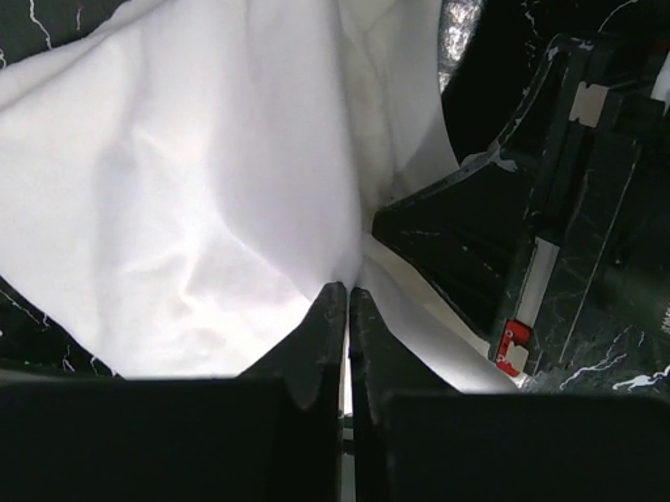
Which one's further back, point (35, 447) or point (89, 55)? point (89, 55)
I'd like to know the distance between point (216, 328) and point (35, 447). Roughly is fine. roughly 22 cm
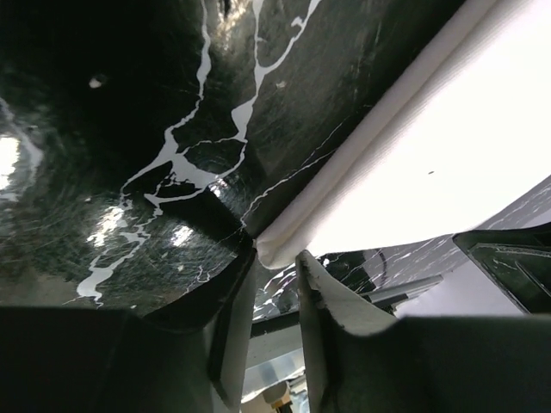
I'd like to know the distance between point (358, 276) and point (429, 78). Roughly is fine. roughly 24 cm
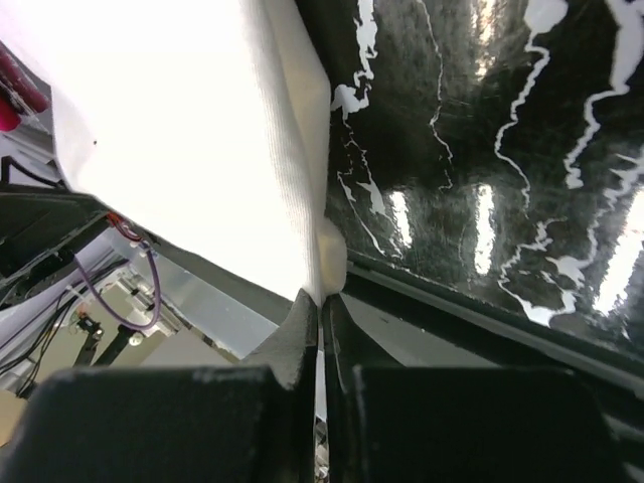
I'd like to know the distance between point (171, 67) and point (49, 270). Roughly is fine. roughly 36 cm
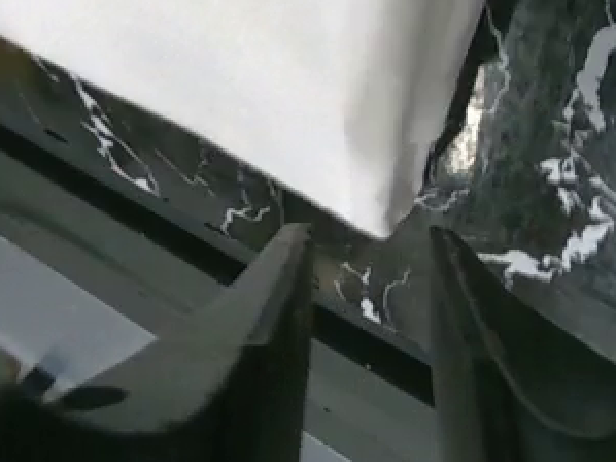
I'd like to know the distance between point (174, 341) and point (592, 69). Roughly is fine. roughly 9 cm
